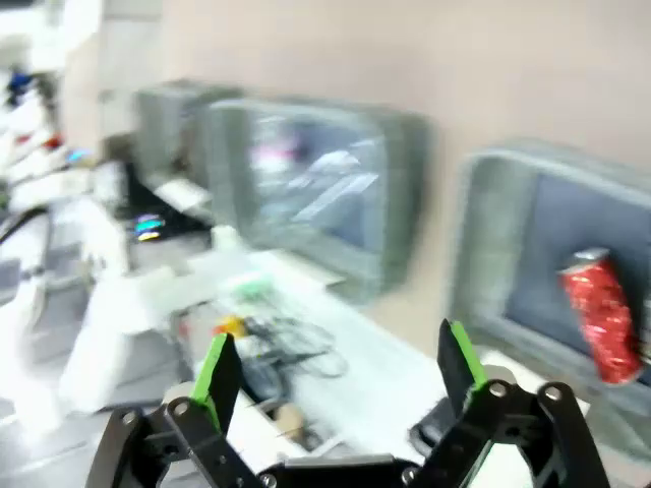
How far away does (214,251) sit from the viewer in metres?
0.923

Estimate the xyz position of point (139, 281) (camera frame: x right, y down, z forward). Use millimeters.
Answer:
(-418, 66, 760)

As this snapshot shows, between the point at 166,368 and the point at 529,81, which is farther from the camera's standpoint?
the point at 166,368

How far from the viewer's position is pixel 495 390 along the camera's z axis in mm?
99

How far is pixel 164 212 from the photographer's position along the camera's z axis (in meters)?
2.008

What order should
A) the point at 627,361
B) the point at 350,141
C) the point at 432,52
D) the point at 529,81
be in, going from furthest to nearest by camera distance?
the point at 350,141
the point at 432,52
the point at 529,81
the point at 627,361

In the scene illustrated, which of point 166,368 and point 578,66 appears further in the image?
point 166,368

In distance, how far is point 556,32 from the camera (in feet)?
0.857

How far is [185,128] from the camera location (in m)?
0.771

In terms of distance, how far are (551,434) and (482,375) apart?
3.0 cm

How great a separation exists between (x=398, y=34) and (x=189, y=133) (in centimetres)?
54.7

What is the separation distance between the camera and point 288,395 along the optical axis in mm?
1021

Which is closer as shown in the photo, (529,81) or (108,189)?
(529,81)

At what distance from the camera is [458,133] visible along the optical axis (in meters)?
0.372

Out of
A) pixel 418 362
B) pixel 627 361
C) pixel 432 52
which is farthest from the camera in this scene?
pixel 418 362

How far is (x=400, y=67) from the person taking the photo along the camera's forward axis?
393mm

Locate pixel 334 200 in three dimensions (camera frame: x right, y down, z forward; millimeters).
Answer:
(12, -71, 515)

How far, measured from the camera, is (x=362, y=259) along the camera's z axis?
50.2 cm

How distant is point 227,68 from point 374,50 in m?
0.332

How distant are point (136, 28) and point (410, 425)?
2731 millimetres

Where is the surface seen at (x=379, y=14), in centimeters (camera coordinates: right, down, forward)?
(6.6, -29.0, 38.6)

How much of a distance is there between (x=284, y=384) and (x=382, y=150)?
83.9cm

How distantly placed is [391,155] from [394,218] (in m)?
0.069
